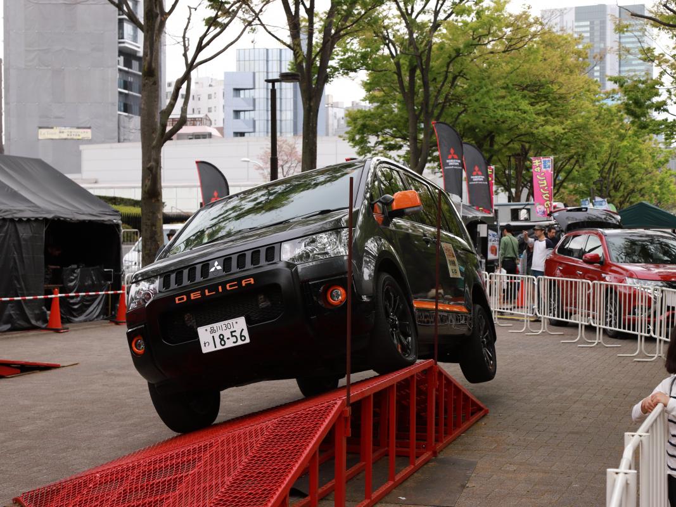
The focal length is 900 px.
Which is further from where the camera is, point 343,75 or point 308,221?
point 343,75

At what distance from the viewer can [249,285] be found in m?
5.86

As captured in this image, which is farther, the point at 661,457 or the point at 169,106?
the point at 169,106

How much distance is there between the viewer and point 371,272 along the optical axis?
6189 mm

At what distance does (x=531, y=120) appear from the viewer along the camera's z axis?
37.8 m

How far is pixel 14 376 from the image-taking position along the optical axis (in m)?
11.8

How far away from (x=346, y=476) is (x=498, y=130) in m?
34.2

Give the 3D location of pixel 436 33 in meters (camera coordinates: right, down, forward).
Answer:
(3.37, -7.51, 30.54)

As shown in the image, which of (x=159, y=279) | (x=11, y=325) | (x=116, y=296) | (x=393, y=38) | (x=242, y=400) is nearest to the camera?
(x=159, y=279)

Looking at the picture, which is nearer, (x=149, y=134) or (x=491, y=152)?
(x=149, y=134)

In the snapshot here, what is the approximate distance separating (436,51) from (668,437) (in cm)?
2823

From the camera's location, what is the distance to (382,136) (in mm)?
40883

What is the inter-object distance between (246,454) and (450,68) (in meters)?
28.1

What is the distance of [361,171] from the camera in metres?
7.08

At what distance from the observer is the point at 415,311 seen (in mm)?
7004

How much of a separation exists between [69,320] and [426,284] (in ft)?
45.6

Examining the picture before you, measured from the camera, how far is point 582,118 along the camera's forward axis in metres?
43.3

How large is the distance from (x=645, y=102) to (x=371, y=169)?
17186 mm

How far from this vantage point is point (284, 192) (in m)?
7.27

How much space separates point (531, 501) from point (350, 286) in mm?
1807

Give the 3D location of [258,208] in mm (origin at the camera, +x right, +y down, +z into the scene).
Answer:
(-630, -356, 7146)

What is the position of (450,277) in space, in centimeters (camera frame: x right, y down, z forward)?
(103, 22, 825)

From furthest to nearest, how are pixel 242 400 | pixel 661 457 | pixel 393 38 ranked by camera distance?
pixel 393 38, pixel 242 400, pixel 661 457
